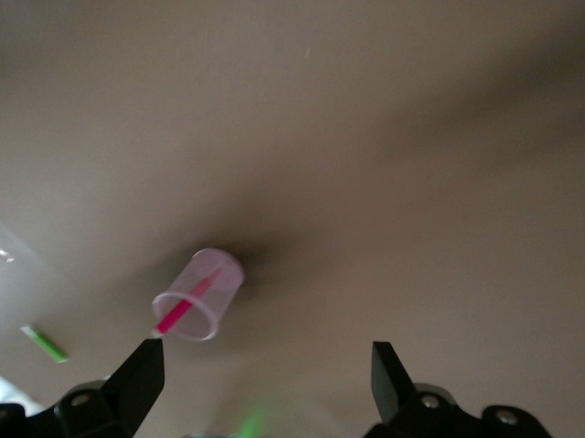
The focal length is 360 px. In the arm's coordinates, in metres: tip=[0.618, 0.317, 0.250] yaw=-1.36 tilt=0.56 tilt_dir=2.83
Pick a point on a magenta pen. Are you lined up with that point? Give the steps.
Magenta pen: pixel (186, 304)
Where the gripper would land: (355, 145)
Error right in the image ≈ -0.189 m
Error up in the image ≈ -0.207 m
Image right, in the arm's axes = (cos(yaw), sin(yaw)) = (cos(-1.36), sin(-1.36)) = (0.209, -0.978)
Image up, in the arm's axes = (-sin(yaw), cos(yaw)) = (0.978, 0.209)
Move = error right × image right + error up × image up = -0.189 × (0.209, -0.978) + (-0.207) × (0.978, 0.209) = (-0.242, 0.142) m
Target = tip + move = (0.618, 0.317) + (-0.242, 0.142) = (0.376, 0.459) m
Distance to move = √((-0.242)² + 0.142²) = 0.281 m
Lined up (within 0.02 m)? 0.281 ≥ 0.02, so no
